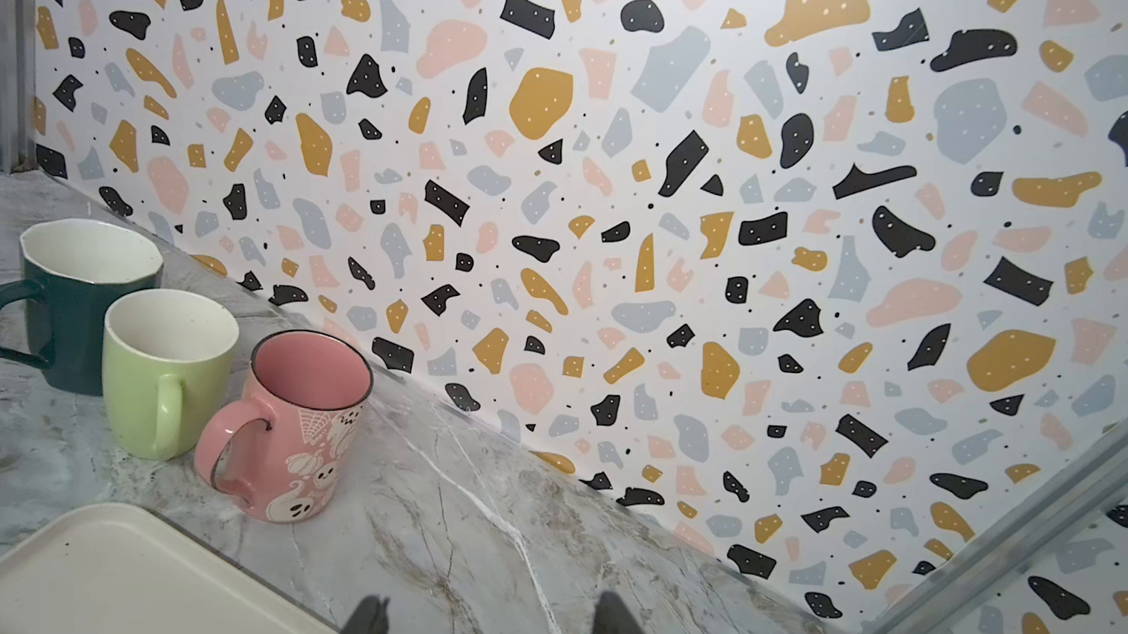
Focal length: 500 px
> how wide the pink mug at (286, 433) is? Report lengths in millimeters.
approx. 83mm
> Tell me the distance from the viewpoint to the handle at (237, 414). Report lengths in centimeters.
approx. 31.2cm
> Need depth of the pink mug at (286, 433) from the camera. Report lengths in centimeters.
approx. 33.8cm
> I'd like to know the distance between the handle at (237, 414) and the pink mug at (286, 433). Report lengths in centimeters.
approx. 3.7cm
